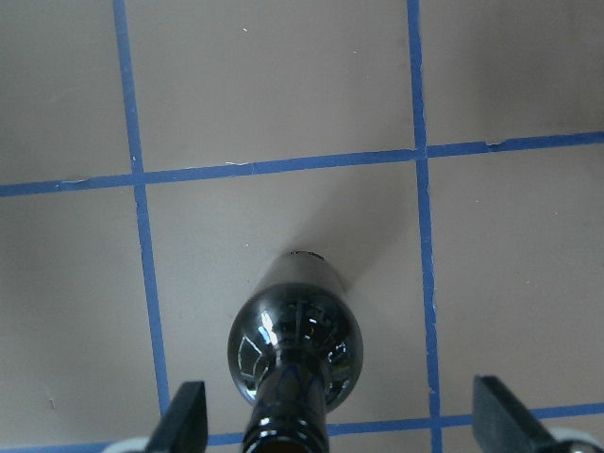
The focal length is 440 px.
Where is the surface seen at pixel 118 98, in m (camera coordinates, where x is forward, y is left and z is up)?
(0.367, 0.160, 0.105)

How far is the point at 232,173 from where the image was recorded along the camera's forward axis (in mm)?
372

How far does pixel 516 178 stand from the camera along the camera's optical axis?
36.9 cm

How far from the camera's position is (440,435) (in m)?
0.391

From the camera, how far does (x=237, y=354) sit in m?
0.223

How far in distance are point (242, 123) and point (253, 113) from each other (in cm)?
1.2

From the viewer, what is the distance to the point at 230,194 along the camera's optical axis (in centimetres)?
37.4

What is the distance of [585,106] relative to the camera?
36.2 centimetres

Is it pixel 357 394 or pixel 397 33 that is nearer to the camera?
pixel 397 33

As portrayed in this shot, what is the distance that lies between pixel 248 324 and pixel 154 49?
0.854 ft

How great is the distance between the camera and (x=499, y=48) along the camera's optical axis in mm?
359

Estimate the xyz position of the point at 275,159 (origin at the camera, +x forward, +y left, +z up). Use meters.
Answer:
(0.370, 0.028, 0.055)

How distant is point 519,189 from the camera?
0.370 meters

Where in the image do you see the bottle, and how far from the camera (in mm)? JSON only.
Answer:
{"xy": [297, 350], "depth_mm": 203}

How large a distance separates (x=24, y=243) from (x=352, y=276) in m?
0.289

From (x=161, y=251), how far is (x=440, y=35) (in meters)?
0.297
